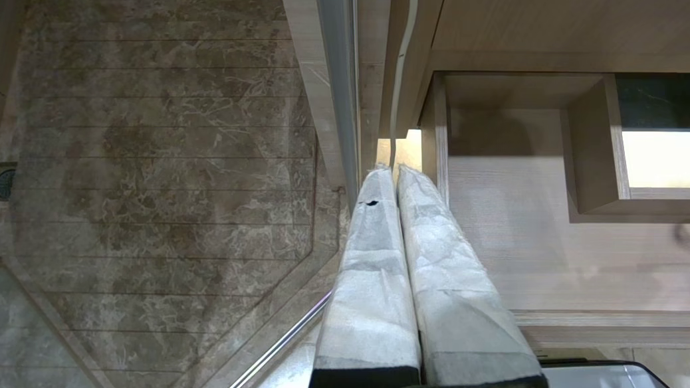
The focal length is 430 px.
> How far from the camera would you say point (264, 206) is? (in inches)
39.6 inches
> How far from point (90, 246) is point (264, 206)? (in inches)
15.8 inches
> From the viewpoint of this shot, is point (518, 196) under 10 inches away?
no
